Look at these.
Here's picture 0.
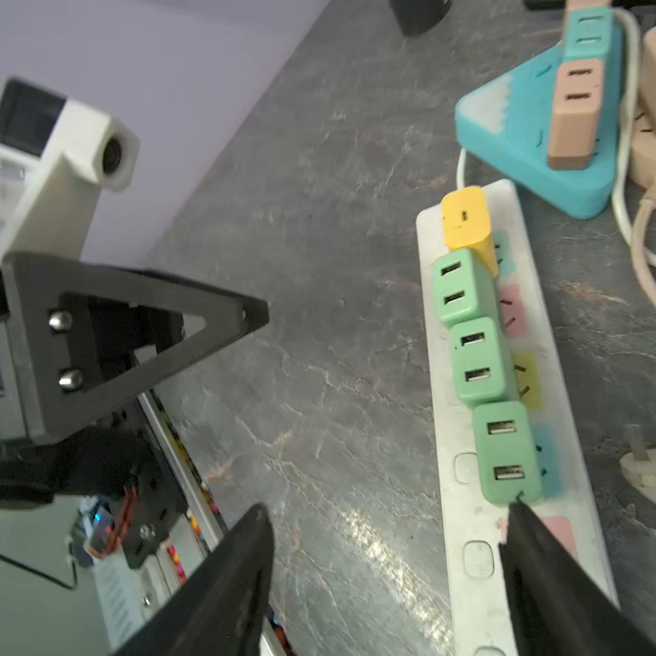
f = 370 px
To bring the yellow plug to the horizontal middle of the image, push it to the left.
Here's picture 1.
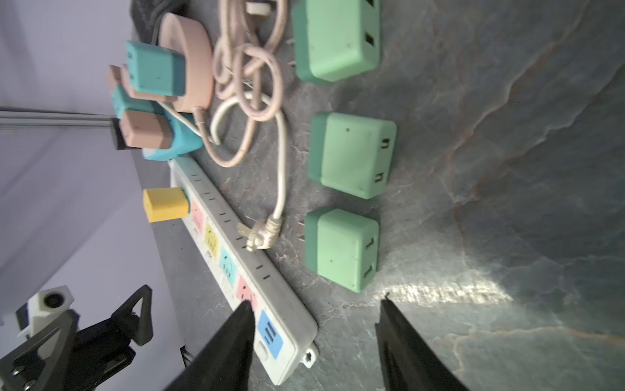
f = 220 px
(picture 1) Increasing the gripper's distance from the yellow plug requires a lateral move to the right.
